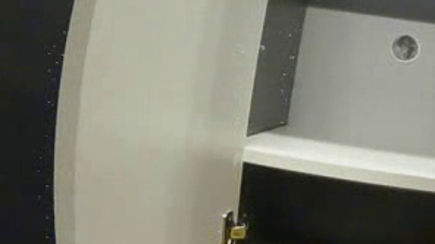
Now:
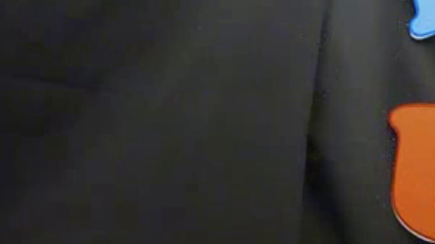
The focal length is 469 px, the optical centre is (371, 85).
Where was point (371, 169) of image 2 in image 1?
hidden
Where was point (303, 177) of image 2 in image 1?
hidden
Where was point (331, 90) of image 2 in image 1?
out of view
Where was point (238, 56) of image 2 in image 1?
out of view
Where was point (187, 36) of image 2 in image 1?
out of view
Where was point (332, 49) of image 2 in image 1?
out of view
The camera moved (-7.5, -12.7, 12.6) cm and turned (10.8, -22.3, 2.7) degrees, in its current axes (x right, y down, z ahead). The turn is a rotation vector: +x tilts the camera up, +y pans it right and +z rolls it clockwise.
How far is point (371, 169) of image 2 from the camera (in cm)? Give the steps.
Match in image 1: hidden, so can't triangulate
Estimated depth ≈ 92.1 cm
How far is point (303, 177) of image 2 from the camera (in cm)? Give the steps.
Match in image 1: hidden, so can't triangulate
Estimated depth ≈ 94.5 cm
